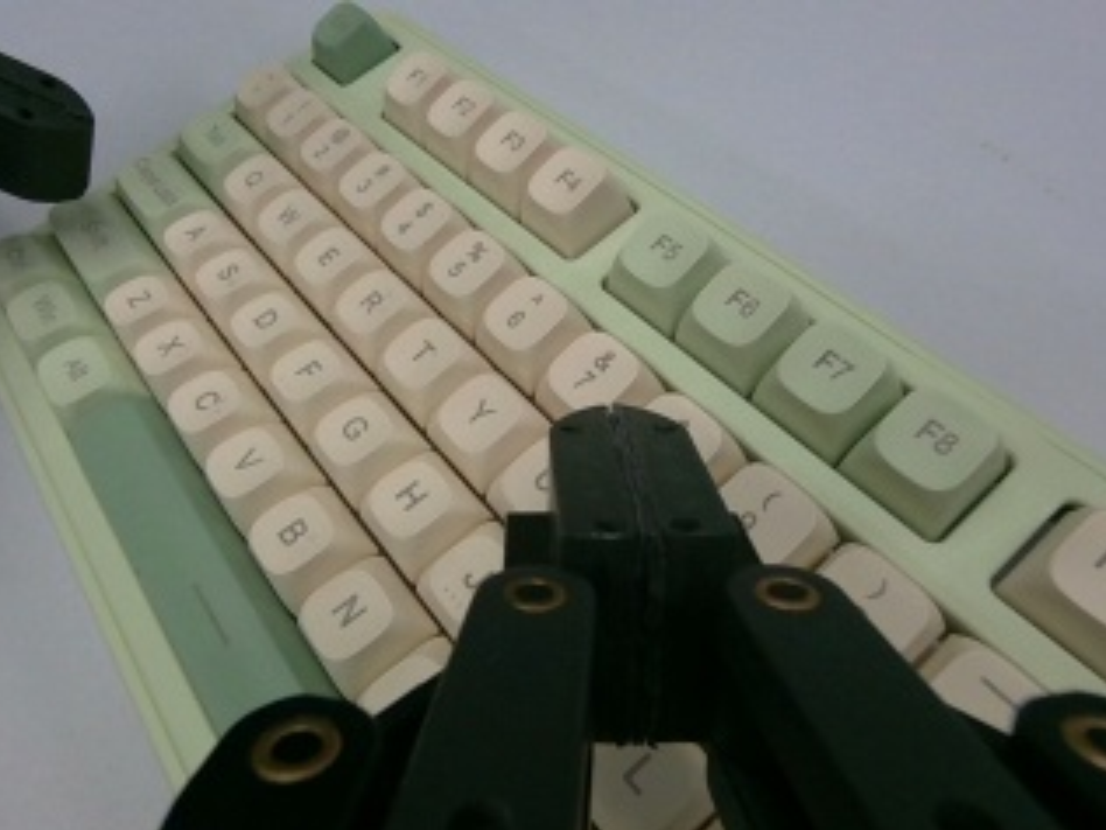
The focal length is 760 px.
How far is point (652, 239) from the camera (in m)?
0.144
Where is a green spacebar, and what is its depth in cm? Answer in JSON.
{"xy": [250, 663], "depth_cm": 12.0}
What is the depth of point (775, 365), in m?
0.127
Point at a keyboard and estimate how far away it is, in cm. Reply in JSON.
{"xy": [295, 330], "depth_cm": 15.6}
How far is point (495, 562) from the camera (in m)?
0.122
